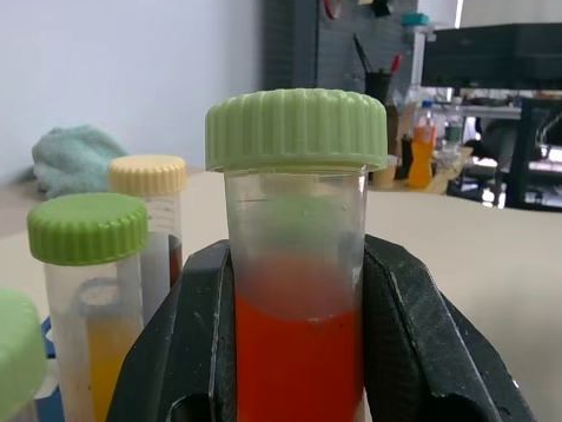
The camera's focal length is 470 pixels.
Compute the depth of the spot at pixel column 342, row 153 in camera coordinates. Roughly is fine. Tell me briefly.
Roughly 0.07 metres from the viewpoint.
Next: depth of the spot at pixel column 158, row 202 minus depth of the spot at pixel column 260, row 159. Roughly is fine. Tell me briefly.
0.13 metres more distance.
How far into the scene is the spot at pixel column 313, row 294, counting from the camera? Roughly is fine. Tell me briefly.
Its depth is about 0.08 metres.
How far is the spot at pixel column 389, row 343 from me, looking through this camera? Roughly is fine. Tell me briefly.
Around 0.07 metres.
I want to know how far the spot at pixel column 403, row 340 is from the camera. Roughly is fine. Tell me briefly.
About 0.06 metres.
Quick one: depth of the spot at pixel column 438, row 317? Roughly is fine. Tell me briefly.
Depth: 0.07 metres.
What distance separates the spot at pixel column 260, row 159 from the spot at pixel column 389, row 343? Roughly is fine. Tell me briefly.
Roughly 0.03 metres in a straight line.
